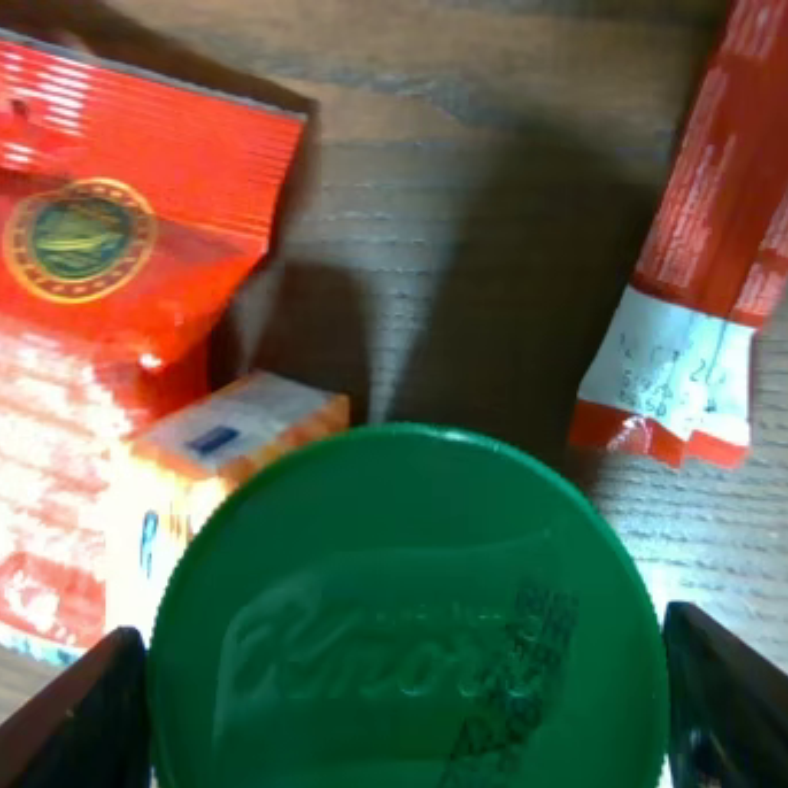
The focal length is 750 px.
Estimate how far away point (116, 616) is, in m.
0.145
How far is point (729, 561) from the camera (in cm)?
15.7
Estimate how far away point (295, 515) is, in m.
0.084
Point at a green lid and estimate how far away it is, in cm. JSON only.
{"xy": [407, 662], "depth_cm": 7.7}
